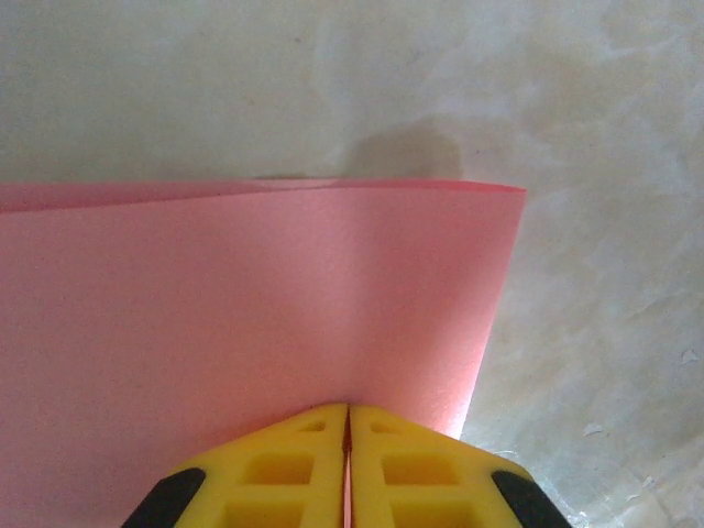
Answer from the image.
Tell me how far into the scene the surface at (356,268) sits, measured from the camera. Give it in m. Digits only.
0.074
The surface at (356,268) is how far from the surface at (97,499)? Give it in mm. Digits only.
59
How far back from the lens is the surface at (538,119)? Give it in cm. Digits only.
8.6
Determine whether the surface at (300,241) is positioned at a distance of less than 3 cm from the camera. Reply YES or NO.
NO
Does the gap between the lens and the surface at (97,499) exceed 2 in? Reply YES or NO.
YES
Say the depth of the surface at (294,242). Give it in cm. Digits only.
6.7
